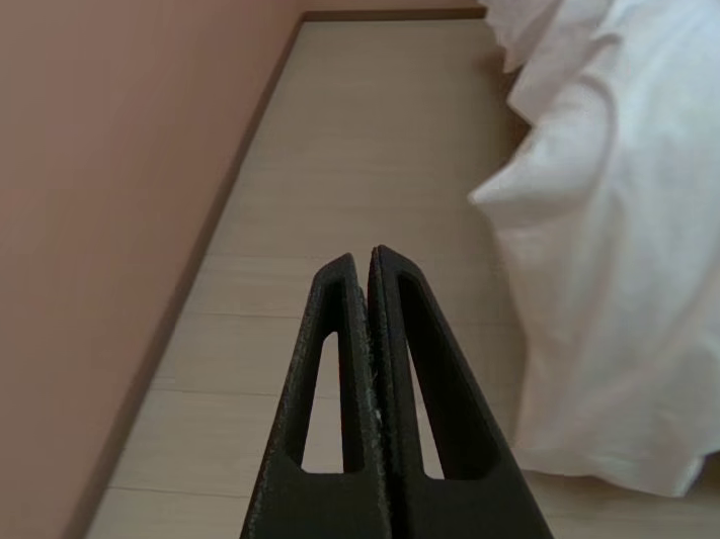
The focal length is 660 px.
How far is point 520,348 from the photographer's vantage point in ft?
3.73

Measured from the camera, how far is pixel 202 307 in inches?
48.86

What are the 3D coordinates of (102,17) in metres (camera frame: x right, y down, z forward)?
(-0.354, -0.346, 0.899)

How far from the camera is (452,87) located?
7.077 ft

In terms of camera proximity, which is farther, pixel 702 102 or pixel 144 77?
pixel 144 77

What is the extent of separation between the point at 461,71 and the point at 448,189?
2.729ft

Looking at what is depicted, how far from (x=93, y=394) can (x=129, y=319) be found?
0.505 feet

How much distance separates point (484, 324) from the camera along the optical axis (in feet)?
3.93

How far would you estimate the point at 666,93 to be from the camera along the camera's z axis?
681 millimetres

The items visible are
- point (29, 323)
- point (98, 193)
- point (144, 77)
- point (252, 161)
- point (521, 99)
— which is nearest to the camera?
point (29, 323)

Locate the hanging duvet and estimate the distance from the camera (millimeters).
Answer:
[710, 213], 663 millimeters

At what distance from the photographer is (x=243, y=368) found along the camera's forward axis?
1.10 m

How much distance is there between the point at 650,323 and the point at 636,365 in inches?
2.03

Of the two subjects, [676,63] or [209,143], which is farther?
[209,143]

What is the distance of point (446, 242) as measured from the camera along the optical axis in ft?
4.66

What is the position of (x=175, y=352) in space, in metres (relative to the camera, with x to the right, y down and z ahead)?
(-0.324, 0.146, 1.138)

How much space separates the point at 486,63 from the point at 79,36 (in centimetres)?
172.6

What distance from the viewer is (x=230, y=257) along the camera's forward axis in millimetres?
1379
